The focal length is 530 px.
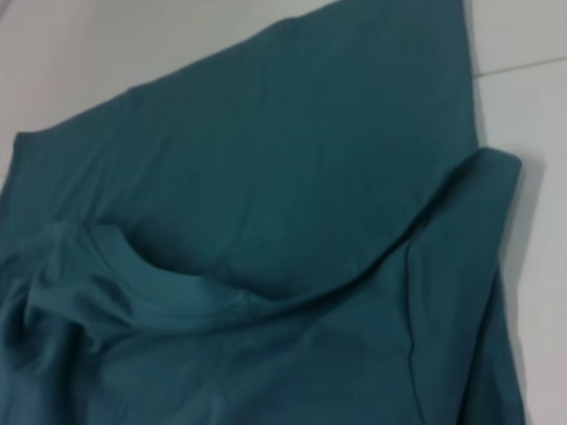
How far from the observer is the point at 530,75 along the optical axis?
0.348m

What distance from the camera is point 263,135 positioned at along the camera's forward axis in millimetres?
450

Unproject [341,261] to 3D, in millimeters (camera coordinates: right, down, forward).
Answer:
(34, 30, 342)

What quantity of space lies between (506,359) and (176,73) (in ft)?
1.461

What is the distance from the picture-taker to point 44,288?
0.465m

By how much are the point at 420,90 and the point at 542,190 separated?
0.409ft

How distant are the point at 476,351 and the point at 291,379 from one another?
104mm

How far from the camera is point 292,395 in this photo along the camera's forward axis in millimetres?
308

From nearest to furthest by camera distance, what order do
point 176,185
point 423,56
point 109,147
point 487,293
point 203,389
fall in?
point 487,293 → point 203,389 → point 423,56 → point 176,185 → point 109,147

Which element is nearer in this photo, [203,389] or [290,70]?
[203,389]

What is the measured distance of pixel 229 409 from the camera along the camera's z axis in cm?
31.9

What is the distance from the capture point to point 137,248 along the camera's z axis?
449 mm

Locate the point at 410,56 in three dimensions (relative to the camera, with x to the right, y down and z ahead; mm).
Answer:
(94, -122, 414)

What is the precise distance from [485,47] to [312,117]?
0.136 m

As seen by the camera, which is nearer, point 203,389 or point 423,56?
point 203,389

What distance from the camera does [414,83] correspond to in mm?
396

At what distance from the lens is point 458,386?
26.9 centimetres

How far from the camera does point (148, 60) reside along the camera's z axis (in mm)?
627

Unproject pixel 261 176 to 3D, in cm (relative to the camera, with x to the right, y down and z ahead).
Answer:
(-2.1, -3.1, 42.4)

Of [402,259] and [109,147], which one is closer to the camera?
[402,259]

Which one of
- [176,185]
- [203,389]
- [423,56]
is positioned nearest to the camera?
[203,389]

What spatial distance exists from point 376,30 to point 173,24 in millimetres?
296

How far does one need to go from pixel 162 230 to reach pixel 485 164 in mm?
258
